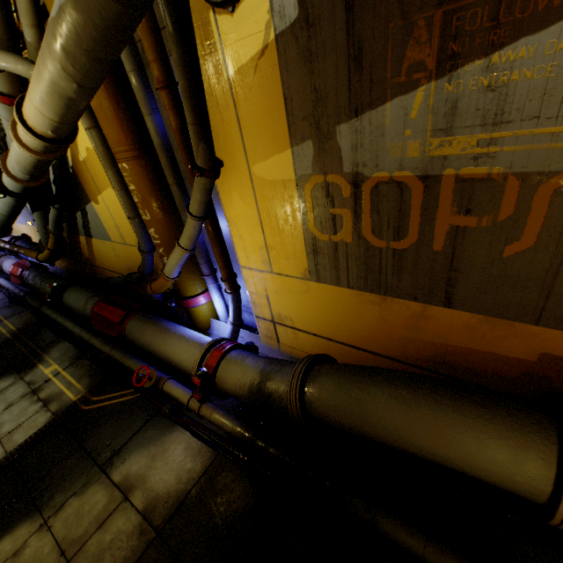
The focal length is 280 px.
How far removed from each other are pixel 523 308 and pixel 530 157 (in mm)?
1355

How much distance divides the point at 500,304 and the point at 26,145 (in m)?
6.09

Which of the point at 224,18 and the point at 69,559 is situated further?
the point at 69,559

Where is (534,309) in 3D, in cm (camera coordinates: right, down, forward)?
(230, 25, 256)

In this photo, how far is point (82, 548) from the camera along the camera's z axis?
3.43 metres

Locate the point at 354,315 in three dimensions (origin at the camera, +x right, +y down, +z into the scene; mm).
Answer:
(987, 461, 3830)

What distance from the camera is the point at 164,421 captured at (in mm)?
4711

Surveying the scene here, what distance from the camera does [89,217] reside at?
7.03 meters

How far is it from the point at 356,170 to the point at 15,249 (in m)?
10.9

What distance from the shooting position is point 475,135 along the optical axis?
2.15 metres

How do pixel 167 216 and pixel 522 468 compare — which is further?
pixel 167 216

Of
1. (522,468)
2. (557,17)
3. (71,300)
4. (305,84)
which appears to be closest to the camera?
(557,17)

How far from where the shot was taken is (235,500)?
11.7ft

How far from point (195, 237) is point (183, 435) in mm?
3112

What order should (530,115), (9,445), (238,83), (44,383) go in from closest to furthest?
(530,115), (238,83), (9,445), (44,383)

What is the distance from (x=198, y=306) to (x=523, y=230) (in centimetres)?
535

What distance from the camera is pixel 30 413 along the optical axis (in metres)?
5.37

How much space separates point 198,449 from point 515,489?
3.78m

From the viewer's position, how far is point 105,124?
421cm

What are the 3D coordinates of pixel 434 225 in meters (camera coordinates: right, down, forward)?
(1.44, -0.53, 2.66)

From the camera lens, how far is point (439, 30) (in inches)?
77.3

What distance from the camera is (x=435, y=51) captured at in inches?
80.0
